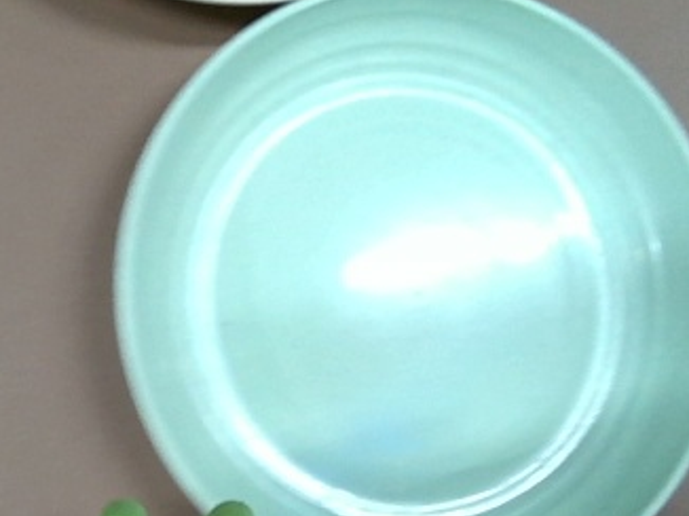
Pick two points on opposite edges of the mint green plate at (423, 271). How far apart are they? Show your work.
Actual span ~ 19.6 cm
Edges: (172, 106), (681, 478)
Apparent span = sqrt((681 - 172)**2 + (478 - 106)**2) = 630 px
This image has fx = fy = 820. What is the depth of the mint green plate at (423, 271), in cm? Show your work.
Distance from the camera = focal length * actual span / apparent span = 820 * 19.6 / 630 = 25.5 cm
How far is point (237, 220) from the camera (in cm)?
26.7
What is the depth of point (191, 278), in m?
0.26
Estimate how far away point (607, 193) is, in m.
0.28
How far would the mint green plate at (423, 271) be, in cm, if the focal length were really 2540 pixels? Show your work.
Distance from the camera = focal length * actual span / apparent span = 2540 * 19.6 / 630 = 79.0 cm
